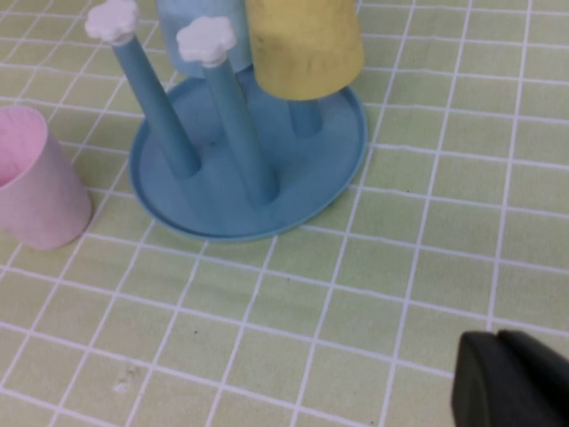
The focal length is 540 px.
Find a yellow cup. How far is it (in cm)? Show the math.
Pixel: (307, 46)
Edge pixels: (252, 50), (363, 50)
Size in pixels = 363 - 252 = 111 px
Physical size ≈ 7.7 cm
Distance from the camera = focal length * physical size / size in pixels = 540 * 7.7 / 111 = 37.5 cm
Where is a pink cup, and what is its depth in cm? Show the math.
Pixel: (46, 208)
Edge pixels: (46, 123), (46, 248)
Size in pixels = 248 - 123 = 125 px
Physical size ≈ 10.1 cm
Distance from the camera = focal length * physical size / size in pixels = 540 * 10.1 / 125 = 43.6 cm
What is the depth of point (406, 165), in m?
0.42
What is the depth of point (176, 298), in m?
0.39
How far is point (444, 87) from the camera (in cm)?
45.5
